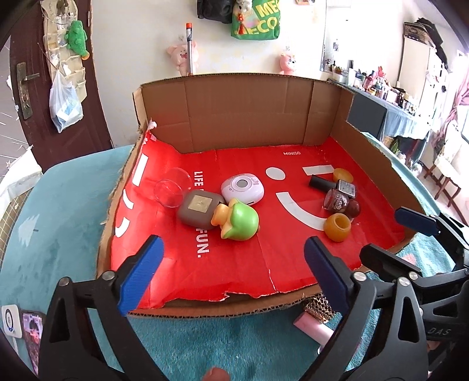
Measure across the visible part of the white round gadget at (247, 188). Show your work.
Actual size ≈ 5.4 cm
Endpoints: (221, 184), (264, 191)
Size in the image = √((264 - 221)² + (191 - 184)²) = 44 px
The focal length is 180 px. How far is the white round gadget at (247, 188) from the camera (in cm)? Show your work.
Distance from the camera = focal length · actual size / size in the image = 180 · 5.4 / 44 = 22.1 cm
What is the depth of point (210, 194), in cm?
21.9
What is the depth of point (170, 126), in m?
0.274
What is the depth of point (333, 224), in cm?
18.9
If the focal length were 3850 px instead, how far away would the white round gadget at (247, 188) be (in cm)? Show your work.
Distance from the camera = focal length · actual size / size in the image = 3850 · 5.4 / 44 = 472.5 cm
